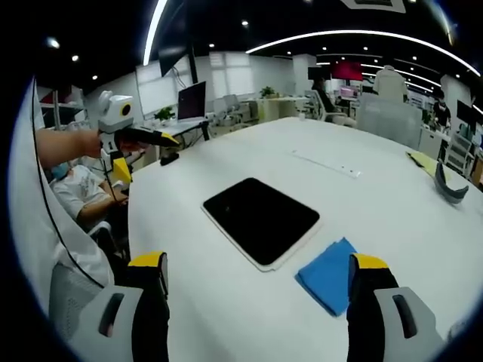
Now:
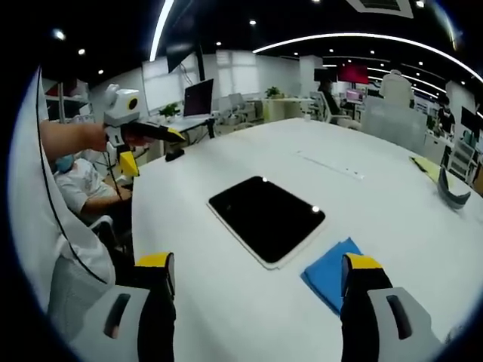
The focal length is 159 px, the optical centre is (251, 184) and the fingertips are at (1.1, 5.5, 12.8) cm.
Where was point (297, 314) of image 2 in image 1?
[292, 315]
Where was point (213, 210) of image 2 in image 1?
[208, 213]
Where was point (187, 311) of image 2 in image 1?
[188, 313]
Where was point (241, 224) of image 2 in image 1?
[236, 227]
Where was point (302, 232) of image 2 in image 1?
[296, 233]
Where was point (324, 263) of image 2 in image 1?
[320, 264]
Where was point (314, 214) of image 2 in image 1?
[308, 214]
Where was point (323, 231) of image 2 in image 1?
[318, 232]
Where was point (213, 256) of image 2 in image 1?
[209, 259]
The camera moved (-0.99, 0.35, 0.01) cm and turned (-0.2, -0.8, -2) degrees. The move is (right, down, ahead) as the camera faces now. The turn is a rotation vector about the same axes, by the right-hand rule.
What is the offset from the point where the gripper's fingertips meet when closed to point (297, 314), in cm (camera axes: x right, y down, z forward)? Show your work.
Same point in image 1: (292, 315)
Lens distortion: too large to triangulate
Depth ≈ 15.0 cm
Right of the camera ≈ 6.1 cm
Down from the camera ≈ 17.1 cm
From the fingertips = (right, down, depth) - fingertips = (6.1, 17.1, 15.0) - (1.1, 5.5, 12.8) = (5.0, 11.6, 2.2) cm
If I closed now, would that point be between the fingertips? no
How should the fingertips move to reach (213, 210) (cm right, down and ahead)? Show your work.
Same point in image 1: (208, 213)
Lens distortion: small
With the camera's turn undone = (208, 213) rotated by (0.2, 0.8, 2) degrees = (209, 211)
Disparity in x = 209 - 213 = -4 px, too small to triangulate
Depth ≈ 34.3 cm
Right of the camera = (x - centre x) × depth / focal length = (213 - 251) × 34.3 / 159 = -8.2 cm
Down from the camera = (y - centre y) × depth / focal length = (210 - 184) × 34.3 / 159 = 5.6 cm
From the fingertips = (right, down, depth) - fingertips = (-8.2, 5.6, 34.3) - (1.1, 5.5, 12.8) = (-9.3, 0.1, 21.5) cm
If I closed now, would that point be between the fingertips? no
